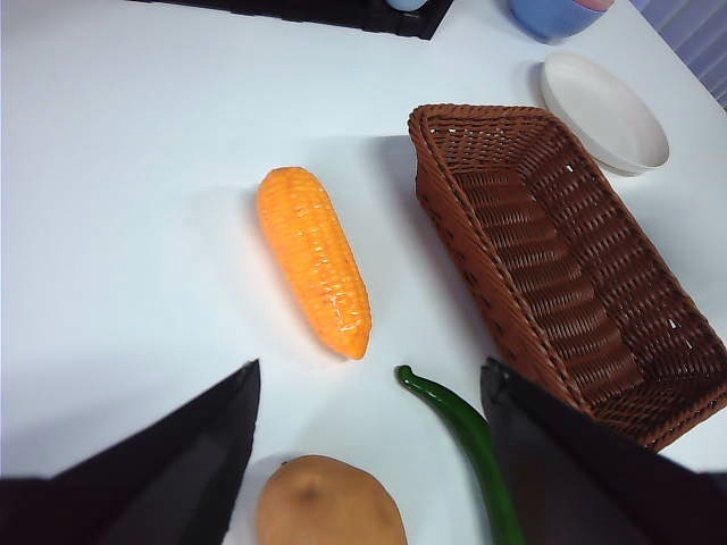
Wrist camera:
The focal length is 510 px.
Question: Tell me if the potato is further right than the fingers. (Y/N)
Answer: N

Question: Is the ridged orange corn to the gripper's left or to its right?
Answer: Left

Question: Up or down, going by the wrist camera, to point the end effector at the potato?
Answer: Down

